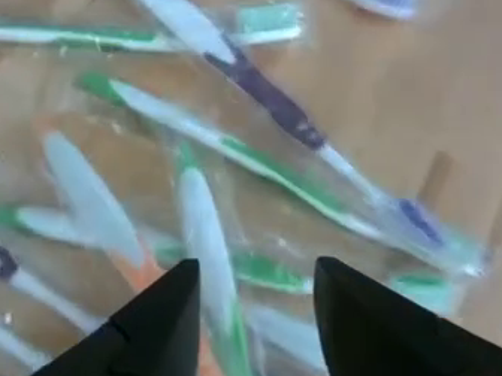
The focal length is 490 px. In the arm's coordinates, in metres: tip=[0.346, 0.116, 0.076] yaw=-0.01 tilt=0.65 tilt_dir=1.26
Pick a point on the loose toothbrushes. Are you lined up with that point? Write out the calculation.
Loose toothbrushes: pixel (194, 235)
Where the gripper would land if lowered vertically: (208, 303)
Gap right in the image: about -0.004 m
Gap up in the image: about 0.026 m
Image right, in the arm's axes = (cos(yaw), sin(yaw)) = (cos(-0.01), sin(-0.01)) = (1.000, -0.010)
Image up, in the arm's axes = (-sin(yaw), cos(yaw)) = (0.010, 1.000)
Move = gap right * image right + gap up * image up = -0.004 * (1.000, -0.010) + 0.026 * (0.010, 1.000) = (-0.004, 0.026) m
Target = tip + move = (0.346, 0.116) + (-0.004, 0.026) = (0.342, 0.142) m
Length of the move = sqrt((-0.004)^2 + 0.026^2) = 0.026 m
Lined up (within 0.02 m)? 0.026 >= 0.02, so no
